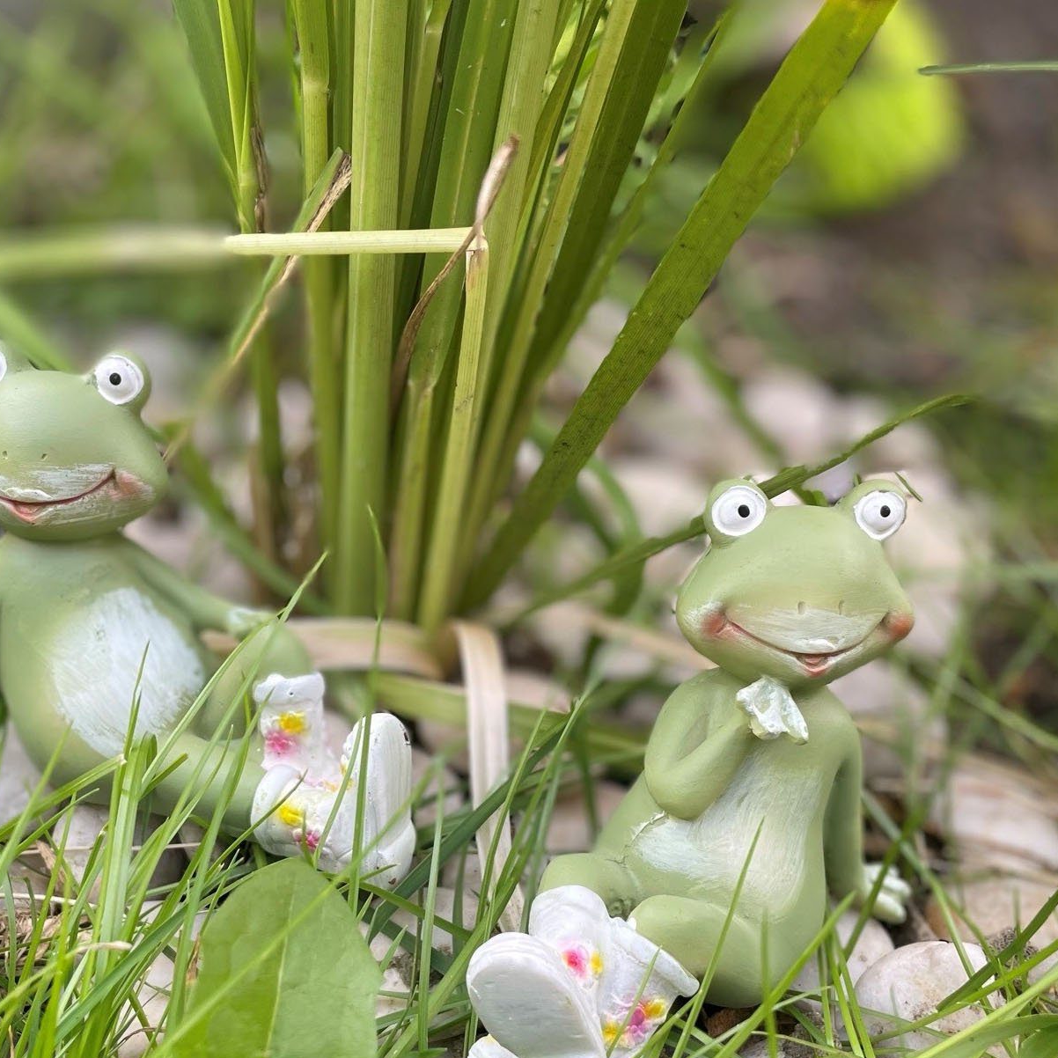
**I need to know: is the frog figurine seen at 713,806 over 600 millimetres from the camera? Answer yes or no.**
No

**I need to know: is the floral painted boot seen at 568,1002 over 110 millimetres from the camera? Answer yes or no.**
Yes

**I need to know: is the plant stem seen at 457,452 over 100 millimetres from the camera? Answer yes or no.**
Yes

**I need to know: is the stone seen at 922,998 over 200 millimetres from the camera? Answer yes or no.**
Yes

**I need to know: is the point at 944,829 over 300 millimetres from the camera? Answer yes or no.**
Yes

